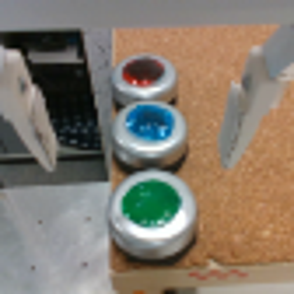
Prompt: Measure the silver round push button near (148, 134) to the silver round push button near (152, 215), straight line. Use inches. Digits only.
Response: 3.1

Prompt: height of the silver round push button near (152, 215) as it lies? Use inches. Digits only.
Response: 1.7

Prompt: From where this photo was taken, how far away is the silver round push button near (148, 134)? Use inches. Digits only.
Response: 12.4

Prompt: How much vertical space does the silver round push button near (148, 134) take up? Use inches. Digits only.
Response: 1.8

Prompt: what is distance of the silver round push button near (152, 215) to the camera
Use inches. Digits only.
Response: 10.4

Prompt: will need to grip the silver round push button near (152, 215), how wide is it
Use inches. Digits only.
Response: 2.4

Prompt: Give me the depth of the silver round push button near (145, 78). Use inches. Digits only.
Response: 14.4

